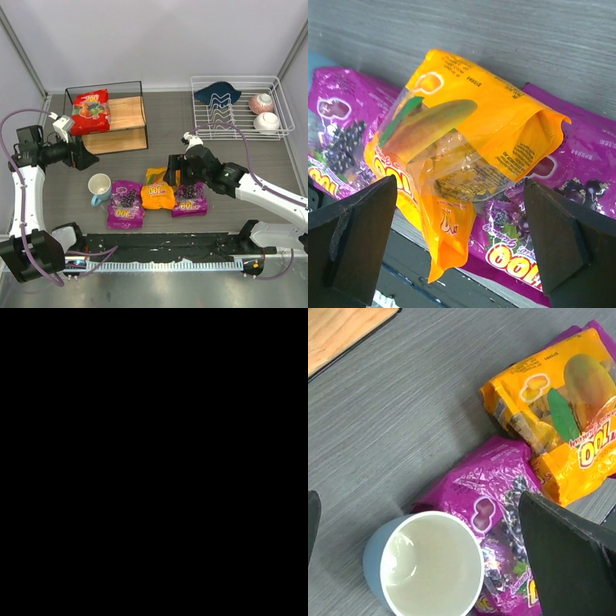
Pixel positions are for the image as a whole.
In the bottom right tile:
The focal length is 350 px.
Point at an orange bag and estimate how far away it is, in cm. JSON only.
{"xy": [576, 431], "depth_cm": 33.9}
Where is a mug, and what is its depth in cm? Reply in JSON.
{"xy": [430, 572], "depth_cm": 31.4}
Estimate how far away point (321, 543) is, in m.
0.322
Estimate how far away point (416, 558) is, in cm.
33.8
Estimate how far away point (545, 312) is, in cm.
49.2
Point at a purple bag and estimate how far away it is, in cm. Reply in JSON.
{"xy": [502, 506], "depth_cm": 32.7}
